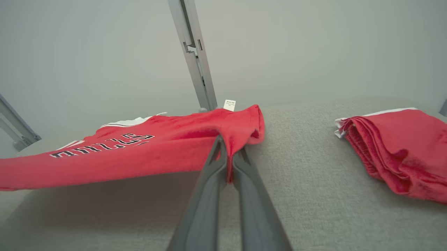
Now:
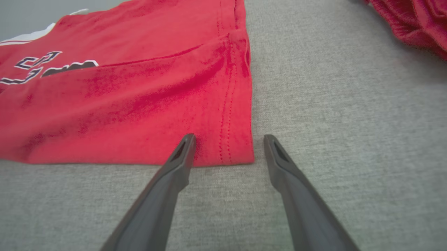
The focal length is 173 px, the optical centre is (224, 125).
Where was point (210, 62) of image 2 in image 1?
hidden
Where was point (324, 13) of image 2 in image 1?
[322, 147]
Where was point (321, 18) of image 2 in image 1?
[319, 152]
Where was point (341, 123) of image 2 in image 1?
[333, 232]
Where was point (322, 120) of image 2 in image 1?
[321, 228]
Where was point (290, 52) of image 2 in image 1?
[300, 176]
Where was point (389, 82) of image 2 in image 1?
[363, 205]
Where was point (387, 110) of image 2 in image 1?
[362, 225]
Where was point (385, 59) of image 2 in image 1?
[361, 187]
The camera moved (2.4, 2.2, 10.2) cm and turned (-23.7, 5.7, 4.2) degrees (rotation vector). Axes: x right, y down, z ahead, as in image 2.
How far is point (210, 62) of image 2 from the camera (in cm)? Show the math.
Same point in image 1: hidden, so can't triangulate
Estimated depth ≈ 13.3 cm
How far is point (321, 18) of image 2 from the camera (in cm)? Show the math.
Same point in image 1: (319, 152)
Lens distortion: small
With the camera's turn undone = (319, 152) rotated by (23.7, -5.7, -4.2) degrees = (299, 73)
Shift in y = 73 - 18 = 55 px
Pixels from centre = 73 - 125 = -52 px
Depth = (focal length × move down - pixels from centre × move ahead) / shift = (173 × 2.2 - (-52) × 10.2) / 55 = (380.6 - (-530.4)) / 55 = 911 / 55 = 16.6 cm
